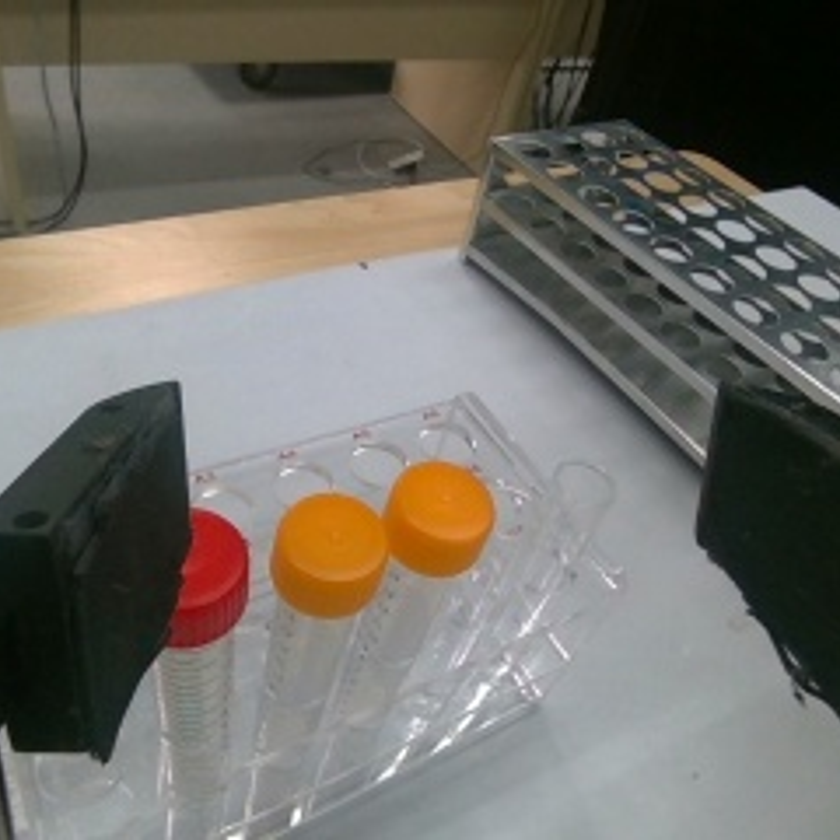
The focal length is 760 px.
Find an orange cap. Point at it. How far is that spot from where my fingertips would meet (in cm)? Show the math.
Where the fingertips would meet: pixel (434, 433), depth ≈ 11.2 cm
Orange cap: pixel (327, 561), depth ≈ 13.2 cm
Forward = object depth - fingertip depth = 13.2 - 11.2 = 2.0 cm
Right of the fingertips ≈ -1.7 cm
Down from the fingertips ≈ 2.3 cm
Distance = √(forward² + right² + down²) = √(2.0² + (-1.7)² + 2.3²) = 3.5 cm
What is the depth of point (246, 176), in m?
1.876
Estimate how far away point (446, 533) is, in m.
0.141
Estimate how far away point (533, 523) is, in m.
0.211
